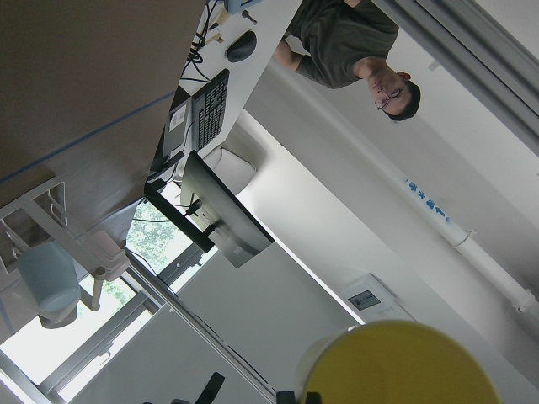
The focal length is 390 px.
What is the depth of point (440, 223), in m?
2.430
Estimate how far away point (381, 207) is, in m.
2.442
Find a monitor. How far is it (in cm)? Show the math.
Pixel: (220, 215)
Edges: (184, 175), (254, 254)
Span in pixels = √((254 − 184)² + (254 − 175)²) = 106 px
True span ≈ 30.7 cm
Distance from the camera = focal length × true span / span in pixels = 390 × 30.7 / 106 = 113.0 cm
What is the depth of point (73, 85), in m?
0.497
